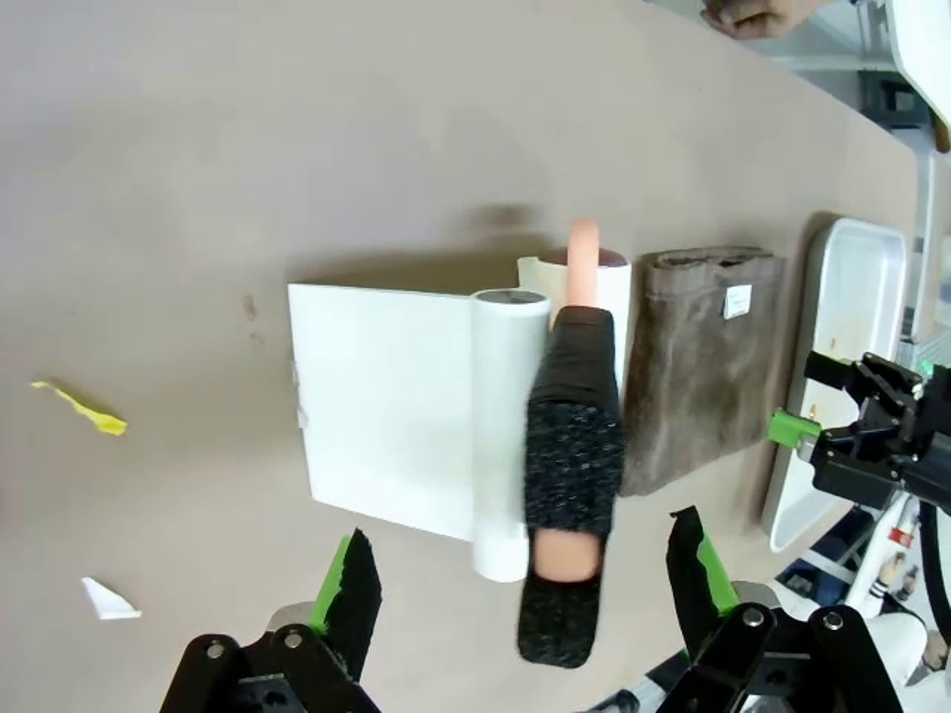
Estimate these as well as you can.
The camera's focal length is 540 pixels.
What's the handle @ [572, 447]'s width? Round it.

Approximately 2 centimeters

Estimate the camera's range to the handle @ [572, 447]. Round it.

Approximately 11 centimeters

